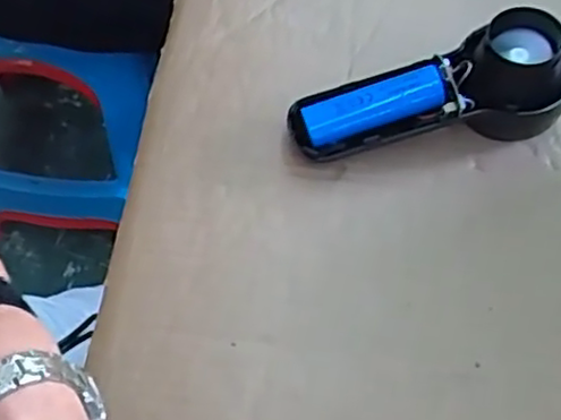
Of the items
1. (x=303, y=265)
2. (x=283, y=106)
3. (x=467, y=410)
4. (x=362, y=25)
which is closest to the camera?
(x=467, y=410)

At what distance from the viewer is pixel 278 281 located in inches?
14.09

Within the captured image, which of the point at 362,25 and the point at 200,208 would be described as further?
the point at 362,25

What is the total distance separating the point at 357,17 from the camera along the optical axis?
45.2 centimetres

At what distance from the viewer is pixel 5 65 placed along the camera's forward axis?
2.909 ft

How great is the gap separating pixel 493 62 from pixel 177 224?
0.182m

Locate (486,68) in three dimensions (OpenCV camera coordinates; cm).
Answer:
(10.6, -7.3, 38.7)

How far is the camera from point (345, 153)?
1.265 ft

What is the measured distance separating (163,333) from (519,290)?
172 mm

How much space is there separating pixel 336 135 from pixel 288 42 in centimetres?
8.6

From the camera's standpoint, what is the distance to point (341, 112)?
0.378m

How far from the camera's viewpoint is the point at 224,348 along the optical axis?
1.115ft

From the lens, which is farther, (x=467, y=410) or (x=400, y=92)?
(x=400, y=92)

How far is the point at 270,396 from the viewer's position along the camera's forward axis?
328mm

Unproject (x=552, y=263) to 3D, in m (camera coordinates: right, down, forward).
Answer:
(0.135, 0.027, 0.373)

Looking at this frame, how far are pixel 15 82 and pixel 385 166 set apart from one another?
3.700ft

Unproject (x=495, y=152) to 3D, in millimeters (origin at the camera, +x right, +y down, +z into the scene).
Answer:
(117, -31, 406)

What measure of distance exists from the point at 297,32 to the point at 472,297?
18.8cm

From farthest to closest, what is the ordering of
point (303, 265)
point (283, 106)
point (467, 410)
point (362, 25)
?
point (362, 25)
point (283, 106)
point (303, 265)
point (467, 410)

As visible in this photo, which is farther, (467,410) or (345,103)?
(345,103)

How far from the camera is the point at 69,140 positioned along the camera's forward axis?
1298mm

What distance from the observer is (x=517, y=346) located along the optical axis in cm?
34.8

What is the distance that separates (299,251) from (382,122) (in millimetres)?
80
